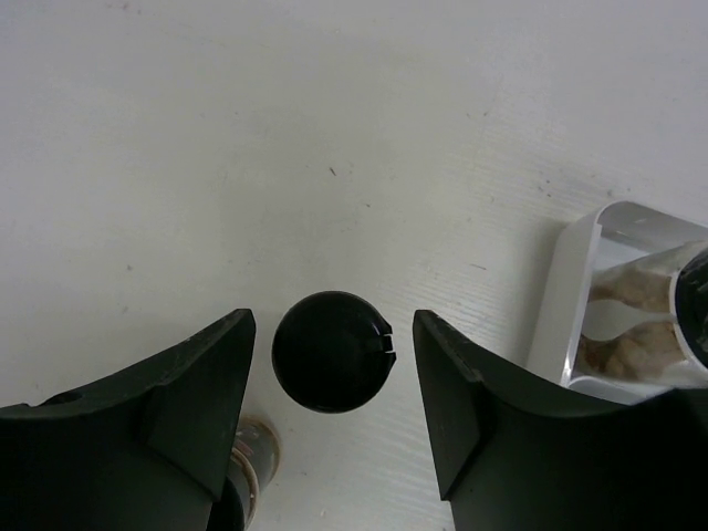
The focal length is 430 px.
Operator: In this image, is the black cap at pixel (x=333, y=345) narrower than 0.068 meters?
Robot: Yes.
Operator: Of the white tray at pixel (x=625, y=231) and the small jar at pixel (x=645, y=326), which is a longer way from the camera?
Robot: The white tray.
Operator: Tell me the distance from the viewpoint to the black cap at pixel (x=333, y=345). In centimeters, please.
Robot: 14.3 centimeters.
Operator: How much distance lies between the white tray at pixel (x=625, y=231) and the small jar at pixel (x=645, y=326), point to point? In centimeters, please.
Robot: 9.3 centimeters.
